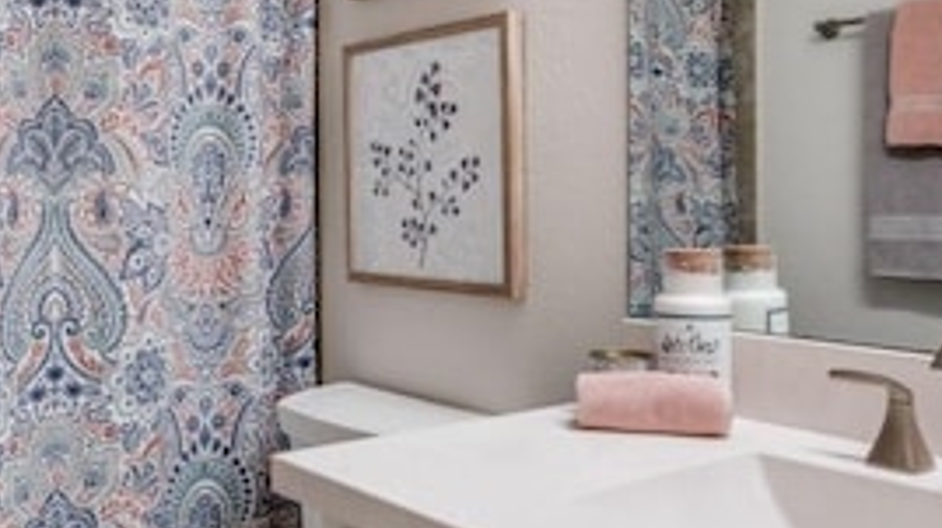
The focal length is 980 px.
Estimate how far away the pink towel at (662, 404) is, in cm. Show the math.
Edges: (575, 398), (732, 407)
Actual size ≈ 17.1 cm
Apparent size = √((732 − 575)² + (407 − 398)²) = 157 px
Distance from the camera = focal length × actual size / apparent size = 980 × 17.1 / 157 = 106.7 cm
